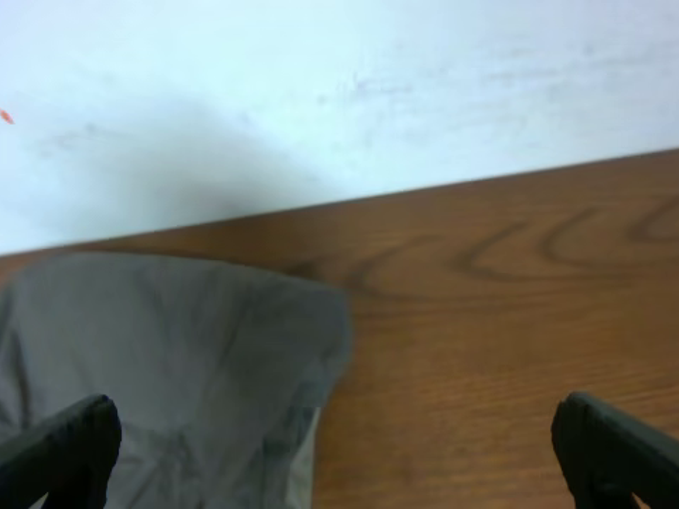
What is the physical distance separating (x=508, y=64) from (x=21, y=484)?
0.439 metres

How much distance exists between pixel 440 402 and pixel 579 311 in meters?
0.169

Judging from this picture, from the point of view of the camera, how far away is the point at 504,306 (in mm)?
450

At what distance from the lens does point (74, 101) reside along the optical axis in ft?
1.163

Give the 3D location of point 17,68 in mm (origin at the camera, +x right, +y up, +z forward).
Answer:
(-230, 133, 325)

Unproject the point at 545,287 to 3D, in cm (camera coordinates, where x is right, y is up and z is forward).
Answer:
(20.7, -3.3, 46.1)

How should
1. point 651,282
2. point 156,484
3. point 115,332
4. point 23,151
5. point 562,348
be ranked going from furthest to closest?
point 651,282 → point 562,348 → point 23,151 → point 115,332 → point 156,484

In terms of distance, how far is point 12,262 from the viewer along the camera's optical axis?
47.5 cm

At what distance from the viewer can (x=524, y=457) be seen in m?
0.377

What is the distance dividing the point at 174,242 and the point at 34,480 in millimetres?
442

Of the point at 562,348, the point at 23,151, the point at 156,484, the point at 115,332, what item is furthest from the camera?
the point at 562,348

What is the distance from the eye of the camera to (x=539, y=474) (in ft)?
1.217

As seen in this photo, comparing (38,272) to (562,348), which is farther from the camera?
(562,348)

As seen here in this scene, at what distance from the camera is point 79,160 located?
40.1 centimetres

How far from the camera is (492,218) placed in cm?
50.5

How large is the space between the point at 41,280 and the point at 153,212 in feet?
0.434

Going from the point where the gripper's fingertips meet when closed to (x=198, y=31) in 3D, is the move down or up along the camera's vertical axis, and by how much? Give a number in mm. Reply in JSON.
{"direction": "up", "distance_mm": 194}

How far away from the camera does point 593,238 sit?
0.492 meters

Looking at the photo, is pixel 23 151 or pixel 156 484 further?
pixel 23 151

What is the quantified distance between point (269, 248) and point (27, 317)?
0.727ft

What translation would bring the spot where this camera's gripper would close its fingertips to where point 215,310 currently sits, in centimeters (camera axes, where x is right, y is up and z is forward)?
(-9.6, -1.0, 26.4)

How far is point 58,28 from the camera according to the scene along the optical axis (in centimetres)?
30.9

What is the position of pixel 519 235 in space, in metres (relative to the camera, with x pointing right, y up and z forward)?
(0.194, 0.021, 0.494)

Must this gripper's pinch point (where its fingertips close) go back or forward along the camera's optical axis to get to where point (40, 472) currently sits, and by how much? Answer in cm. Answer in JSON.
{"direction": "back", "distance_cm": 2.5}

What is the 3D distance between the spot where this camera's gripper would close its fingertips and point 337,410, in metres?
0.319

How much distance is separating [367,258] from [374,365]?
0.115m
